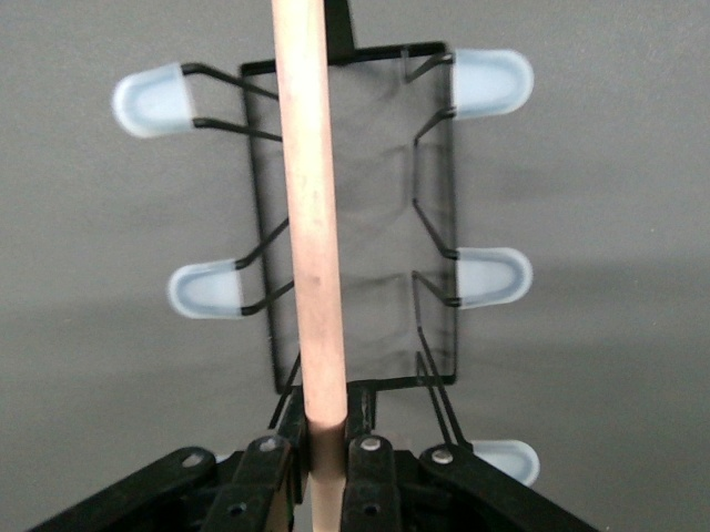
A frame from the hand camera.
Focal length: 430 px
Report the depth value at point column 604, row 473. (in inches) Answer in JSON. -> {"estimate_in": 13.1}
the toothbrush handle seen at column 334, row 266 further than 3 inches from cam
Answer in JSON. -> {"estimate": null}
What is the distance between the camera and the light wooden rod handle seen at column 312, row 222? (in inches) Answer in JSON. -> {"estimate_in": 4.7}
